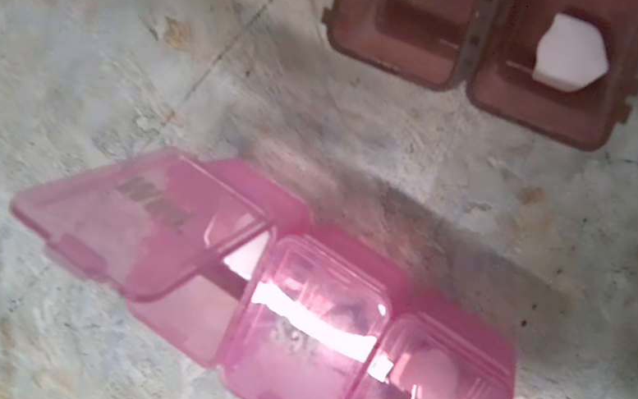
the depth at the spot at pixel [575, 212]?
~0.115 m
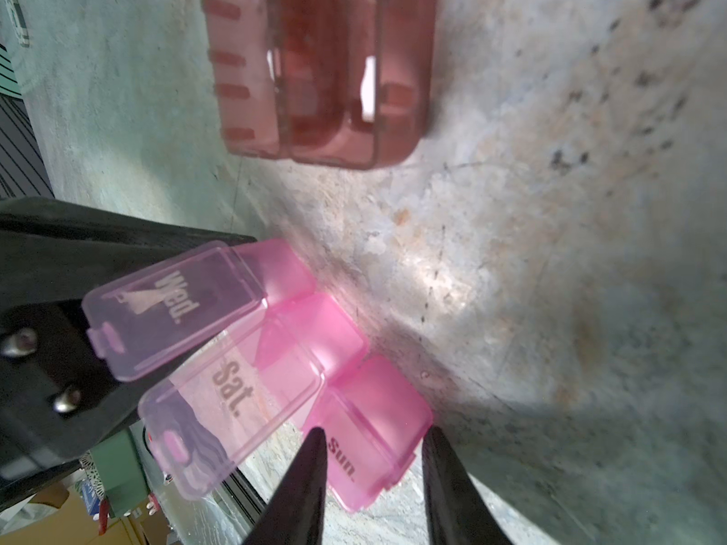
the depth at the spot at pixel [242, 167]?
~0.123 m
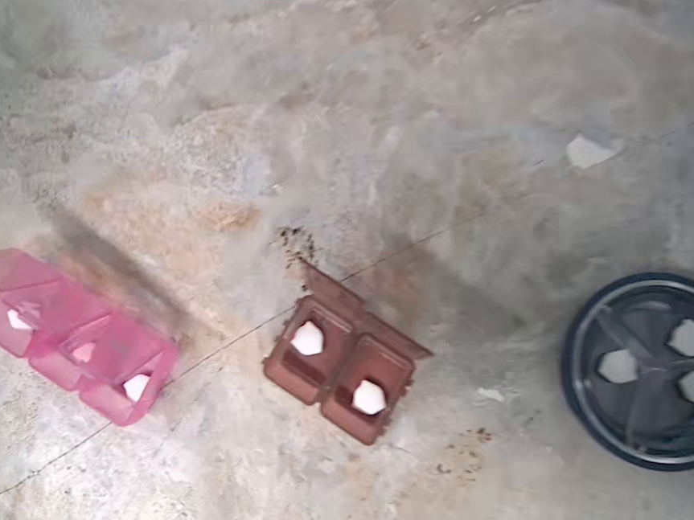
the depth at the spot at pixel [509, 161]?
~0.265 m
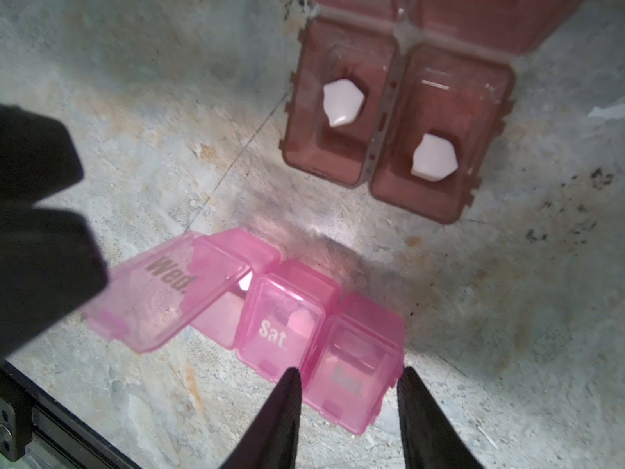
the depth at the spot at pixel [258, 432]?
~0.068 m
